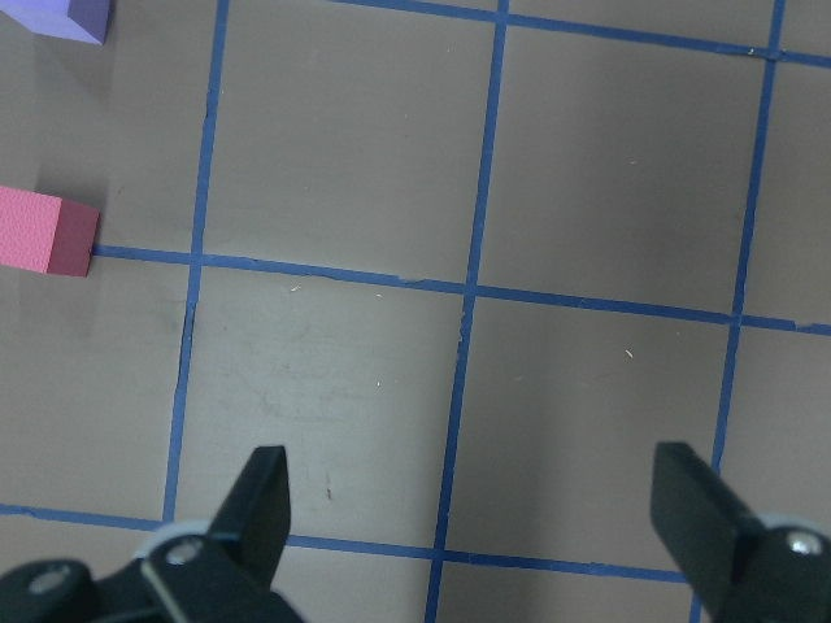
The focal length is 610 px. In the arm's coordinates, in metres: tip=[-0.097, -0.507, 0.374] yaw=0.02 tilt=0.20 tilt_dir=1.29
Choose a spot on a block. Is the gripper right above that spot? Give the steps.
Block: at (47, 232)
Going straight down, the gripper lands at: (424, 348)
Error right in the image: about -0.289 m
Error up in the image: about 0.098 m
Image right, in the arm's axes = (cos(yaw), sin(yaw)) = (cos(0.02), sin(0.02)) = (1.000, 0.020)
Image up, in the arm's axes = (-sin(yaw), cos(yaw)) = (-0.020, 1.000)
Move = error right * image right + error up * image up = -0.289 * (1.000, 0.020) + 0.098 * (-0.020, 1.000) = (-0.291, 0.092) m
Target = tip + move = (-0.097, -0.507) + (-0.291, 0.092) = (-0.388, -0.415) m
Distance to move = sqrt((-0.291)^2 + 0.092^2) = 0.305 m
Lined up (within 0.02 m)? 0.305 >= 0.02, so no
